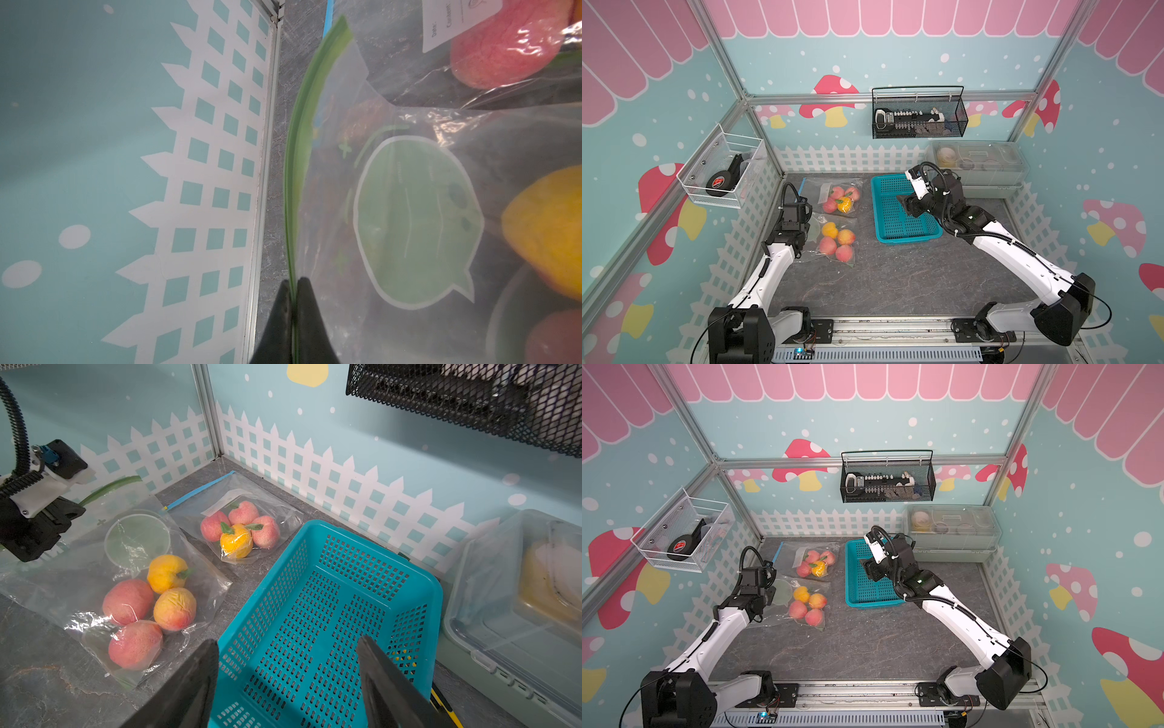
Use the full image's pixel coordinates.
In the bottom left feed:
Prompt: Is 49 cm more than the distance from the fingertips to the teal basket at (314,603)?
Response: Yes

